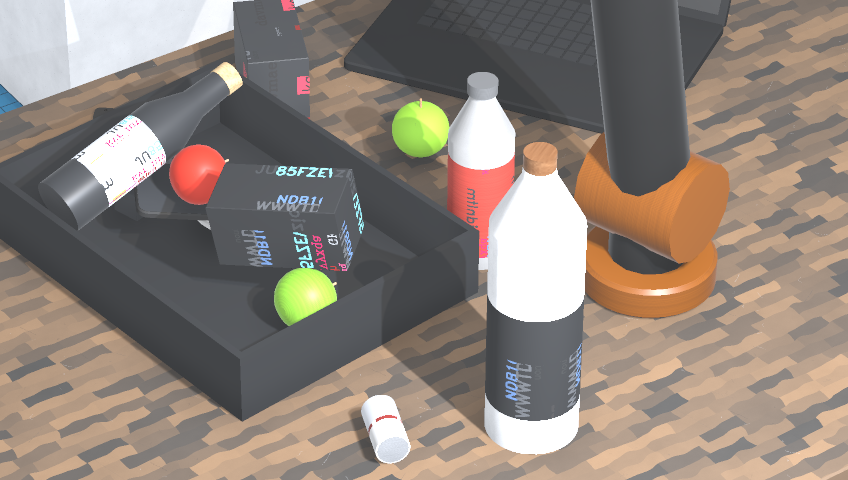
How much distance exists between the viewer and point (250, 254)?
3.183 metres

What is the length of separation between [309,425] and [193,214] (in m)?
0.295

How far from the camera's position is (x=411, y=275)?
3.160 meters

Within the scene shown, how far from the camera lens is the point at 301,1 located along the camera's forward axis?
4.797m

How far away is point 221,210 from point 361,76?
0.444m

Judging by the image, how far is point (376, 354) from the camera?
3.167m

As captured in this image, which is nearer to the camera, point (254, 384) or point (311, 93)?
point (254, 384)

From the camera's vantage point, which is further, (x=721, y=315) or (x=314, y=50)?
(x=314, y=50)

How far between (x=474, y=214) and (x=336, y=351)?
21.2 cm

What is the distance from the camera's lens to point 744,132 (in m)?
3.471

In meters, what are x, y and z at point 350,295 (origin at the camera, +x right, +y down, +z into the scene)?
(-0.069, 0.052, 3.119)

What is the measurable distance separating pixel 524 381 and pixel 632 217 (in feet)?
0.809

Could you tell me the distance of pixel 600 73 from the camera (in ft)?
10.077

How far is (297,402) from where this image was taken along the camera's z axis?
3109mm

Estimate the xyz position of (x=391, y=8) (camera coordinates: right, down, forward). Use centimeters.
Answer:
(-3.6, -25.5, 363.8)

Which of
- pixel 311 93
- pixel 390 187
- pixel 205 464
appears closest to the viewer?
pixel 205 464

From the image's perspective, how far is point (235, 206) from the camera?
10.330 ft
